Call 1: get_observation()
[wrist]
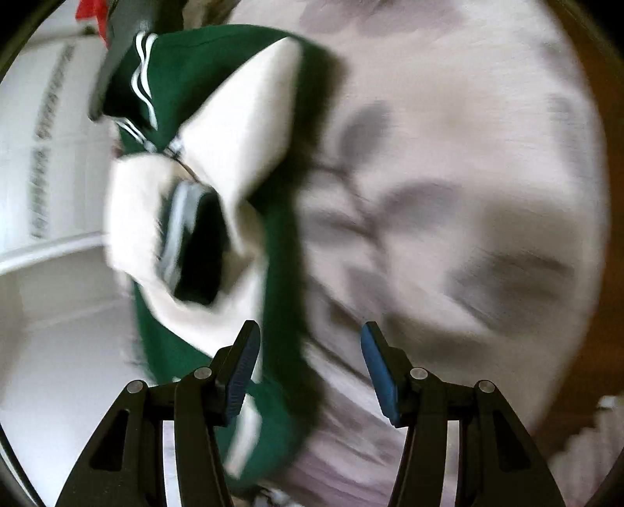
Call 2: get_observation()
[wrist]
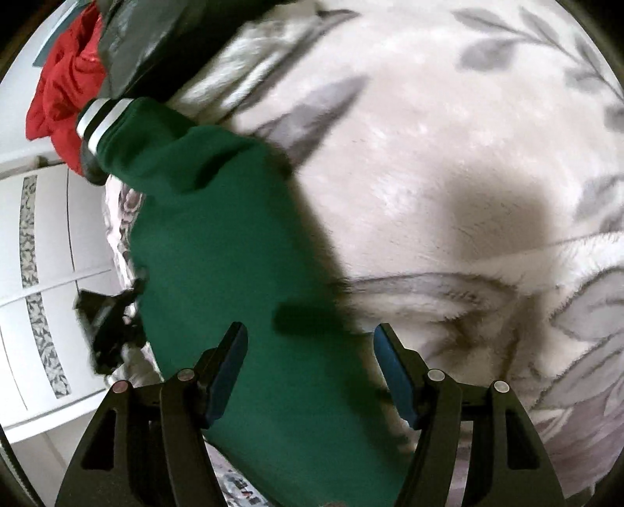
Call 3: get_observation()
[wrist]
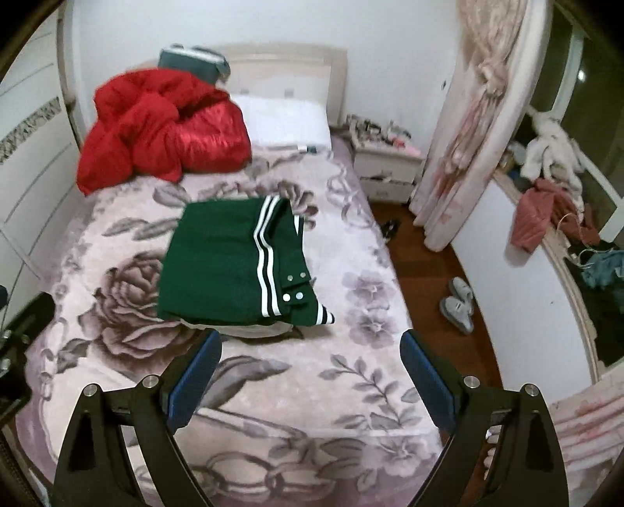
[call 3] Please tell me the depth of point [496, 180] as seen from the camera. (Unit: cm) ~118.7 centimeters.
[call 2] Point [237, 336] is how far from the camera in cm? ~11.1 centimeters.
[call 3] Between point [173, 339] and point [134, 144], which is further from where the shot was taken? Point [134, 144].
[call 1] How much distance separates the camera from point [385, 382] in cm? ~7.9 centimeters.
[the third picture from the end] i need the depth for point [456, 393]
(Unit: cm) ~6.6 centimeters.
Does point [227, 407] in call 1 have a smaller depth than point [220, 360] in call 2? Yes.
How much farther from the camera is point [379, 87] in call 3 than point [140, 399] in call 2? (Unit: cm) 144.7 centimeters.
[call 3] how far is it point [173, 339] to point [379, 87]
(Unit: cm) ~214.4 centimeters.
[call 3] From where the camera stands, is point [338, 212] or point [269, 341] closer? Point [269, 341].
